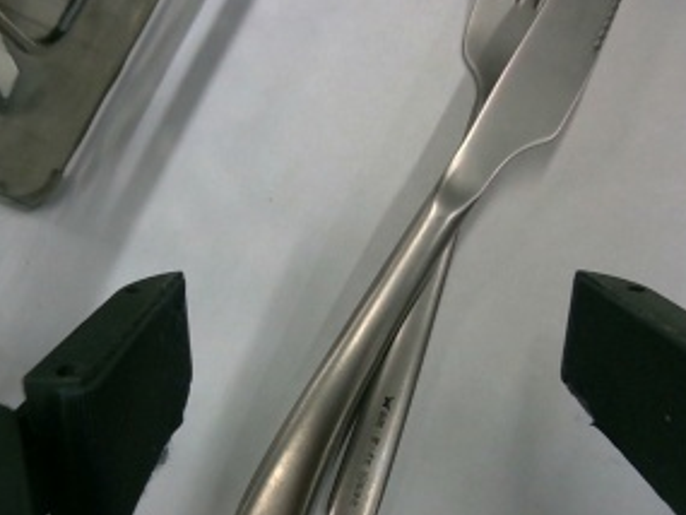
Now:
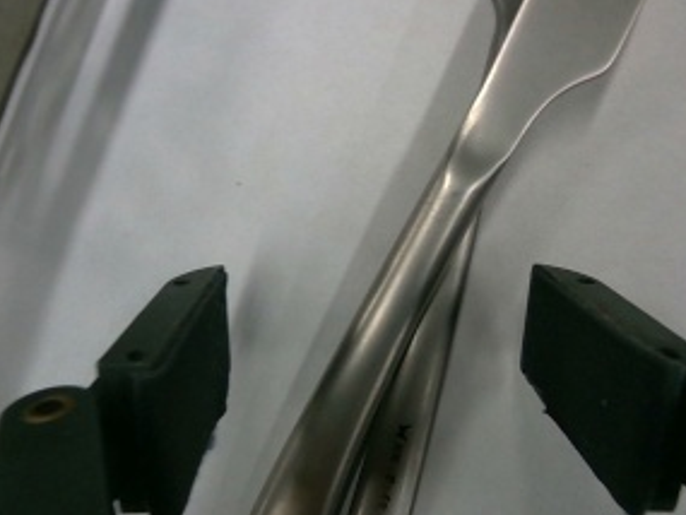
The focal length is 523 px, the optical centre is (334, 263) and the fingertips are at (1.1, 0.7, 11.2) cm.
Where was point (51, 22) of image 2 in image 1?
[133, 62]
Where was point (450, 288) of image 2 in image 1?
[430, 293]
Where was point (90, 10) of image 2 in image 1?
[164, 55]
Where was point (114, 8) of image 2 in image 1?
[183, 55]
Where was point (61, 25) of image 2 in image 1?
[140, 64]
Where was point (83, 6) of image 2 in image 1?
[158, 51]
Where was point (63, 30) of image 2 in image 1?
[142, 68]
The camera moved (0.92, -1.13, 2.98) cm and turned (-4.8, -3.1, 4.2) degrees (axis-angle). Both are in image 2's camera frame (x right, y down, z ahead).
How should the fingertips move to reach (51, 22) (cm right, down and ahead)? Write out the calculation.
In image 1: (133, 62)
Lens distortion: small
With the camera's turn undone = (133, 62) rotated by (4.8, 3.1, -4.2) degrees = (143, 29)
Disparity in x = 143 − 51 = 92 px
Pixels from centre = 143 − 334 = -191 px
Depth = (focal length × move right − pixels from centre × move ahead) / disparity = (523 × 0.92 − (-191) × 2.98) / 92 = (481.16 − (-569.18)) / 92 = 1050.34 / 92 = 11.4 cm
Right of the camera = (x − centre x) × depth / focal length = (51 − 334) × 11.4 / 523 = -6.2 cm
Down from the camera = (y − centre y) × depth / focal length = (22 − 263) × 11.4 / 523 = -5.3 cm
From the fingertips = (right, down, depth) − fingertips = (-6.2, -5.3, 11.4) − (1.1, 0.7, 11.2) = (-7.3, -6.0, 0.2) cm
Between the fingers? no
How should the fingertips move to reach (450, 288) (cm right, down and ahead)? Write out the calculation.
In image 1: (430, 293)
Lens distortion: small
With the camera's turn undone = (430, 293) rotated by (4.8, 3.1, -4.2) degrees = (460, 241)
Disparity in y = 241 − 288 = -47 px
Pixels from centre = 241 − 263 = -22 px
Depth = (focal length × move down − pixels from centre × move ahead) / disparity = (523 × (-1.13) − (-22) × 2.98) / (-47) = (-590.99 − (-65.56)) / (-47) = -525.43 / (-47) = 11.2 cm
Right of the camera = (x − centre x) × depth / focal length = (450 − 334) × 11.2 / 523 = 2.5 cm
Down from the camera = (y − centre y) × depth / focal length = (288 − 263) × 11.2 / 523 = 0.5 cm
From the fingertips = (right, down, depth) − fingertips = (2.5, 0.5, 11.2) − (1.1, 0.7, 11.2) = (1.4, -0.2, 0.0) cm
Between the fingers? yes
